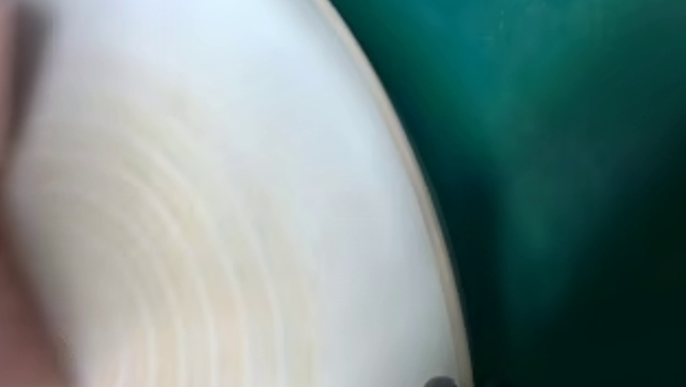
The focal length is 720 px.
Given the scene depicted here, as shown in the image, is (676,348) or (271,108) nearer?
(676,348)

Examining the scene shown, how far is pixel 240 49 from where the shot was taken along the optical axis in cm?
12.4

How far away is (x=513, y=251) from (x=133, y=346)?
75mm

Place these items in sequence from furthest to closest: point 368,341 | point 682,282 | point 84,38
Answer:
point 84,38, point 368,341, point 682,282

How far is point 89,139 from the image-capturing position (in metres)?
0.142

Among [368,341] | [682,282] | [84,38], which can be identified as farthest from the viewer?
[84,38]

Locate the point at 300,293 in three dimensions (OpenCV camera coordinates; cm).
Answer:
(-0.6, 1.6, 12.2)

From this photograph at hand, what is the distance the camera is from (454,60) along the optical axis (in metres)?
0.111

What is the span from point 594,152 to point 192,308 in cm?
7.5

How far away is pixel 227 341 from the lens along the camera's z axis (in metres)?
0.130

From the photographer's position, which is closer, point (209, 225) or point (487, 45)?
point (487, 45)

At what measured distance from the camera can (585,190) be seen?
10.2 cm

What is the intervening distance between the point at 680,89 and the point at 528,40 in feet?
0.077

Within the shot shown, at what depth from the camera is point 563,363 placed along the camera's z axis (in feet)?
0.345

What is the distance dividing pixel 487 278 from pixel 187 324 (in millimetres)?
56

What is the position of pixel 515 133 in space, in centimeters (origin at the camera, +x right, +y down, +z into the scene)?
(2.6, -0.9, 10.6)

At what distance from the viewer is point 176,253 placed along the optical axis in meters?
0.134

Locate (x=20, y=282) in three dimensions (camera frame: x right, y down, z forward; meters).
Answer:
(-0.062, 0.017, 0.154)

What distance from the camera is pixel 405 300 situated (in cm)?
11.1

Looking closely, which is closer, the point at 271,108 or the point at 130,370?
the point at 271,108

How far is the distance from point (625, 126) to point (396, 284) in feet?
0.139

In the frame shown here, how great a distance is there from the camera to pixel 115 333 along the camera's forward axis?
144 mm
